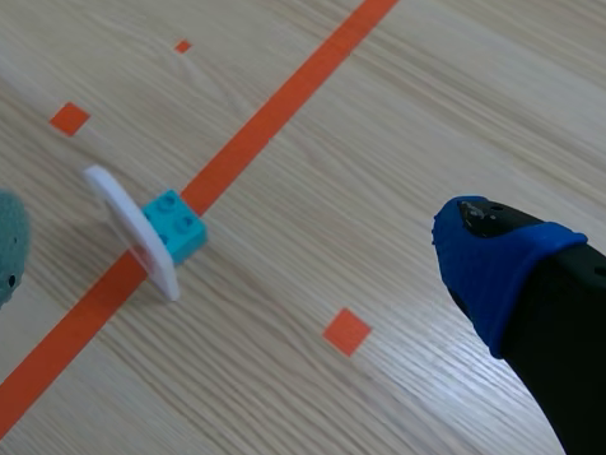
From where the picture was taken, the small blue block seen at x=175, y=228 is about 0.27 metres away.
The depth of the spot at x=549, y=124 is 0.33 metres.
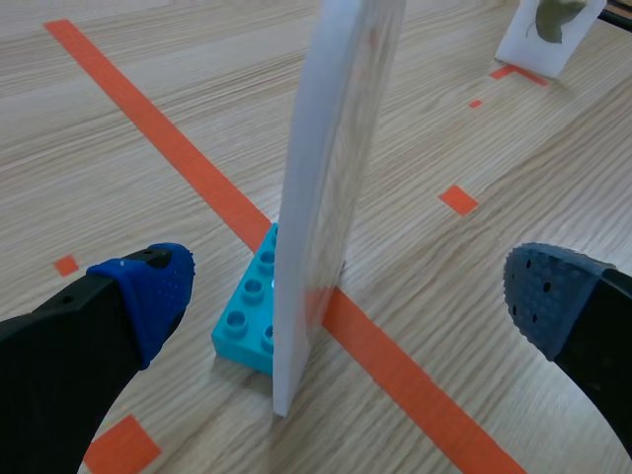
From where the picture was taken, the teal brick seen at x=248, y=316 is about 0.16 metres away.
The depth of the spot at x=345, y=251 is 0.20 metres.
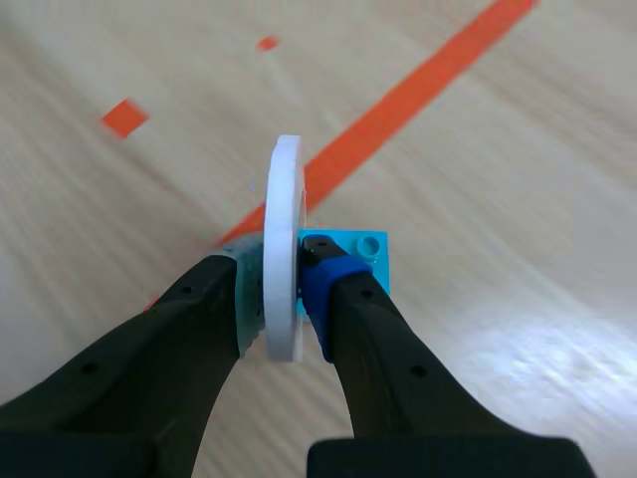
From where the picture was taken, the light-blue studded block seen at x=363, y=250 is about 0.13 metres away.
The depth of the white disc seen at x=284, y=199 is 0.10 metres.
